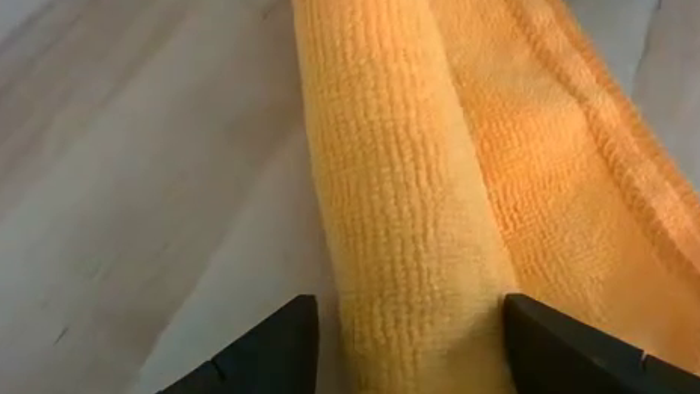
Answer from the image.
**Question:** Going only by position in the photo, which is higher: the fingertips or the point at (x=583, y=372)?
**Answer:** the fingertips

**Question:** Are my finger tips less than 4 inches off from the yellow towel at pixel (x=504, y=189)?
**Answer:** yes

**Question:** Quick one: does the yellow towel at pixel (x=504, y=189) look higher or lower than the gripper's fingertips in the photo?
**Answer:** higher

